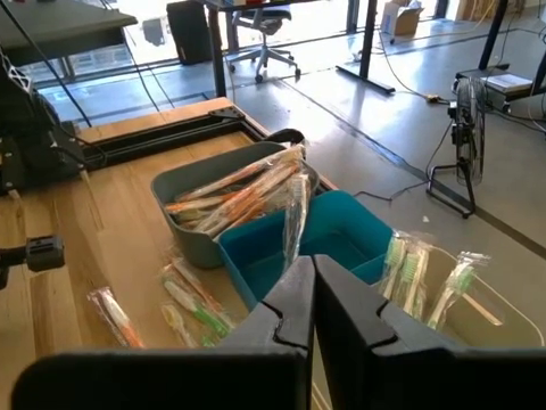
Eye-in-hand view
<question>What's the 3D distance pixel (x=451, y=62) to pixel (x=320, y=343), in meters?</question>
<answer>They're about 4.156 m apart.</answer>
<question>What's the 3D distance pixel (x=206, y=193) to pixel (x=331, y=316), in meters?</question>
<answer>They're about 0.452 m apart.</answer>
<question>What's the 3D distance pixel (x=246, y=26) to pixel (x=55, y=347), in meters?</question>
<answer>They're about 3.168 m apart.</answer>
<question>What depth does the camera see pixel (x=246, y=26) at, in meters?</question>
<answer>It's roughly 3.096 m from the lens.</answer>
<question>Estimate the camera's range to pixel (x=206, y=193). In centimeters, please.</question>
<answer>Maybe 51.8 cm.</answer>
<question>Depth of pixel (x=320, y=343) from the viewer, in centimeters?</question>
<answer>Around 9.3 cm.</answer>
